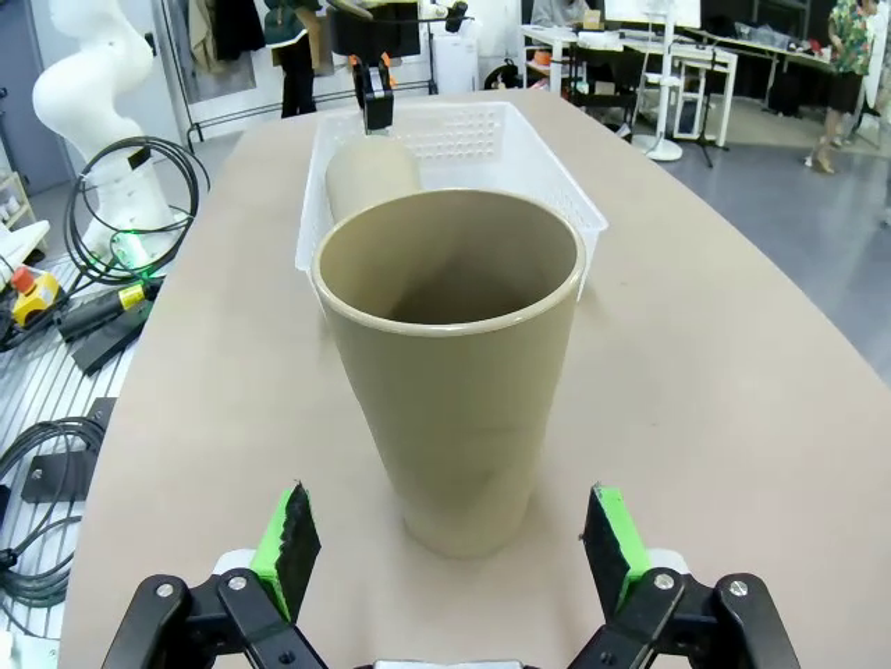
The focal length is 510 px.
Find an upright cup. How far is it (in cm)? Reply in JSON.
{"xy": [448, 350], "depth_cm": 13.1}
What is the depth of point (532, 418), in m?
0.170
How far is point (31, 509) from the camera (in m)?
0.409
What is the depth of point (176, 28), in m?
2.897
